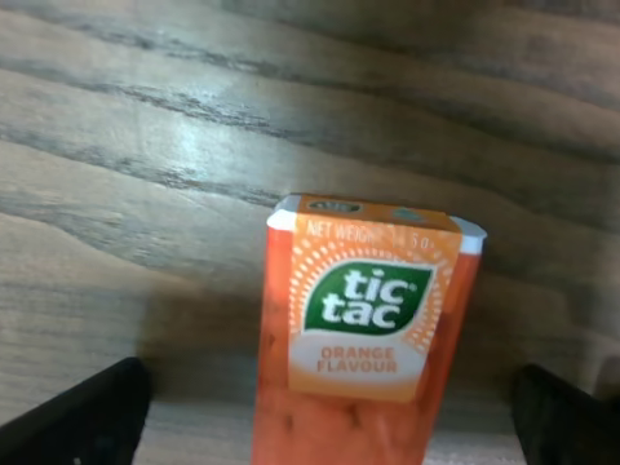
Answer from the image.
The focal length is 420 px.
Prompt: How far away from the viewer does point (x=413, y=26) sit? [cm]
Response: Point (x=413, y=26) sits about 7.6 centimeters away.

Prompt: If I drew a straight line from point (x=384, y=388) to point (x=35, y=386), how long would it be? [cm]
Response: About 8.1 centimeters, straight-line.

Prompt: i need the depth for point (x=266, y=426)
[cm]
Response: Somewhere near 8.7 centimeters.

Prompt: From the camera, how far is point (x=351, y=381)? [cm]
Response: It's roughly 8.0 centimeters from the lens.

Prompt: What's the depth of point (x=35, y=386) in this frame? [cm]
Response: It's about 9.9 centimeters away.

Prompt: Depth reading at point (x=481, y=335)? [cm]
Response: It's 9.2 centimeters away.

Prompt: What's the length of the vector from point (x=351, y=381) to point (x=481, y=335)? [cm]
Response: About 3.3 centimeters, straight-line.

